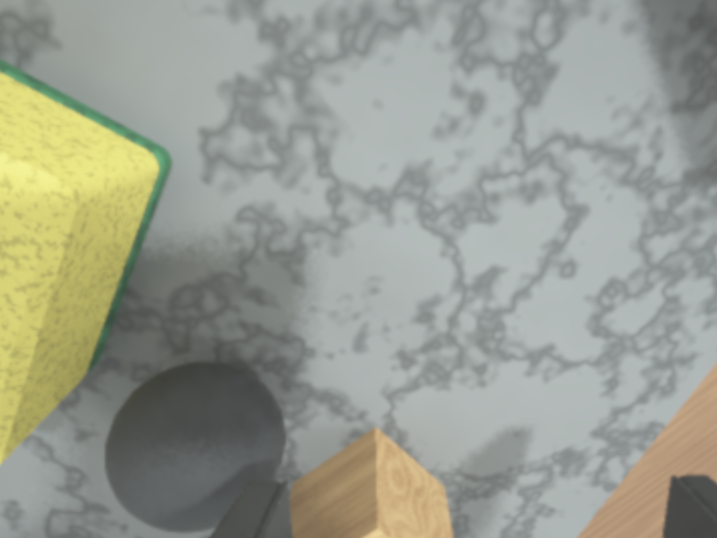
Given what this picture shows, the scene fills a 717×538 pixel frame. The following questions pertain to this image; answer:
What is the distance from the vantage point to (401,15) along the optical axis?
3.74 inches

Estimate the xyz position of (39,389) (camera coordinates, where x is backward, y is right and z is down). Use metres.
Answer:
(-0.093, -0.061, 0.024)

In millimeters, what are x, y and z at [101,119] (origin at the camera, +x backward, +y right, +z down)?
(-100, -50, -29)

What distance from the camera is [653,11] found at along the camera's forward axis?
9.2 cm

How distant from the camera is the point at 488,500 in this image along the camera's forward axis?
0.478ft

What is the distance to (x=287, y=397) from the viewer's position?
13.1 cm

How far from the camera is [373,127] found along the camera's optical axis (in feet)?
0.338

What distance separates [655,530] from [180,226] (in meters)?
0.194

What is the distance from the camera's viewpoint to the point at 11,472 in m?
0.143

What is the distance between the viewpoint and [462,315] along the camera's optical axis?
0.119m

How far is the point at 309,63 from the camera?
9.9 centimetres

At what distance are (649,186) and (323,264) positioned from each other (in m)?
0.082

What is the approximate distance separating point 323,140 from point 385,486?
0.089 metres

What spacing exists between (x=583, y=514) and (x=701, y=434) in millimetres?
50
